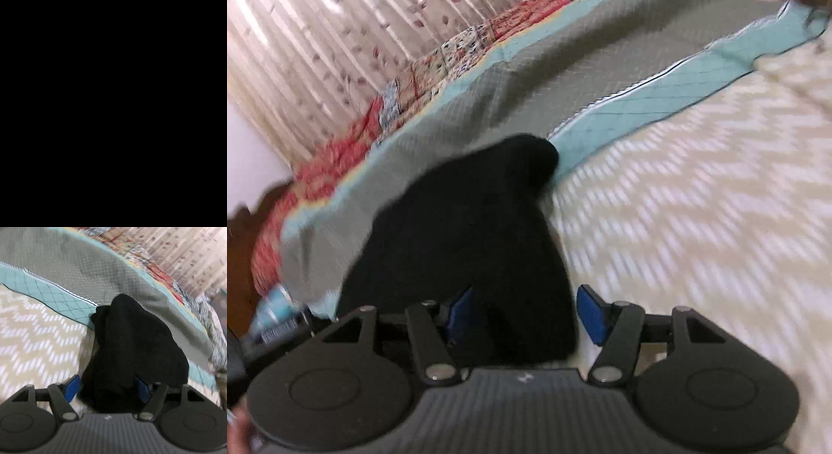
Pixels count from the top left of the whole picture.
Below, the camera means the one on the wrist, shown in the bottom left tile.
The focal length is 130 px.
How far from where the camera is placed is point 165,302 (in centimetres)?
49.1

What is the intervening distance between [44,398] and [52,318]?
0.17m

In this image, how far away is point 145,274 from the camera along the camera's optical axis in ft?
1.60

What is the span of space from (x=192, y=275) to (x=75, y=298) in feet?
4.41

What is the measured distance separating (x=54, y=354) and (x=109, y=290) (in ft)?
1.01

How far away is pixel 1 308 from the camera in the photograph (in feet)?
0.50

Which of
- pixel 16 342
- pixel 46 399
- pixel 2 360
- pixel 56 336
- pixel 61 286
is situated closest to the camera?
pixel 46 399

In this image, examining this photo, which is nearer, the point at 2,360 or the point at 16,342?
the point at 2,360

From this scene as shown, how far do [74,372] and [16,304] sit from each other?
0.522ft

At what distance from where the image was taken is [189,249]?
86.0cm

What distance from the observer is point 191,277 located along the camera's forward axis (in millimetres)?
1093

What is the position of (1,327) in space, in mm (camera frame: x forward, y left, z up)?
(137, 161, 21)

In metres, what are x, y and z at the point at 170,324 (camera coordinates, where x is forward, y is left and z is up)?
(0.518, -0.243, 0.069)

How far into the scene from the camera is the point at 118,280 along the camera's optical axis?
1.419ft

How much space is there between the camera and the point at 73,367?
178mm

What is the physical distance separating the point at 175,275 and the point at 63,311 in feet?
4.25

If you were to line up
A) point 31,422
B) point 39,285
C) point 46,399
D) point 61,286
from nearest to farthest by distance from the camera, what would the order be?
point 31,422, point 46,399, point 39,285, point 61,286

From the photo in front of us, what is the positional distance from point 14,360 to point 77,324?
0.14 meters

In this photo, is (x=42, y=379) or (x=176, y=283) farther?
(x=176, y=283)

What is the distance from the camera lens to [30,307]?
7.57 inches

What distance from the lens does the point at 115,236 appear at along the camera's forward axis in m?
0.64

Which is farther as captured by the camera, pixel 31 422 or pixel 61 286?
pixel 61 286

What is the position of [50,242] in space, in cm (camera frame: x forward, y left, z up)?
(31.7, 21.0, 34.4)
